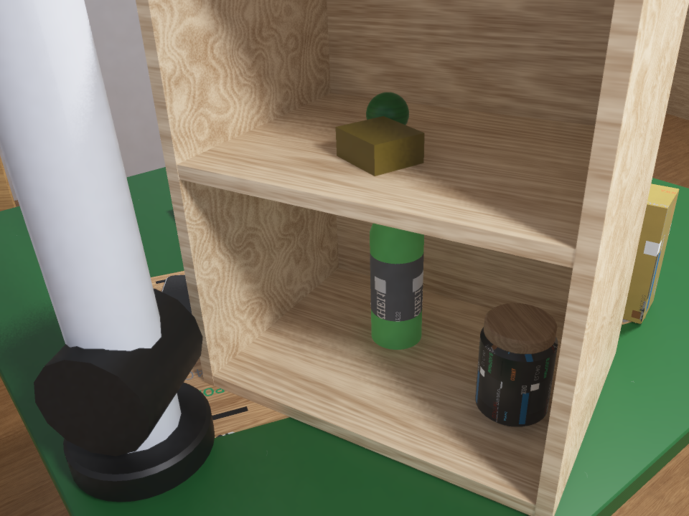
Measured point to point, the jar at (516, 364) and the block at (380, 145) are 0.236 m apart.
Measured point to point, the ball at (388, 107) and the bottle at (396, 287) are 0.198 m apart.
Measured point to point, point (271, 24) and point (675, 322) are 0.602 m apart.
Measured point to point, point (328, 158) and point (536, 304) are 0.341 m apart.
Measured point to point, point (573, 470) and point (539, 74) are 0.393 m apart.
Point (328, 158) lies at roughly 0.606 m from the camera.
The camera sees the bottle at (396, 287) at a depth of 0.714 m.
